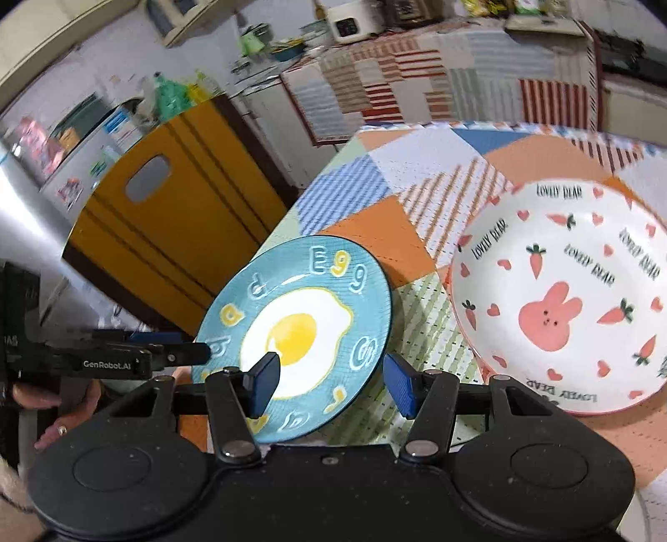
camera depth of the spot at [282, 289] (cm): 31.6
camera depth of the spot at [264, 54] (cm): 153.5
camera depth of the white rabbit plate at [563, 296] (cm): 18.1
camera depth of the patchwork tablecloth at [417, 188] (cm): 32.8
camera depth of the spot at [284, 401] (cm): 23.9
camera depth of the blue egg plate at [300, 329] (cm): 27.5
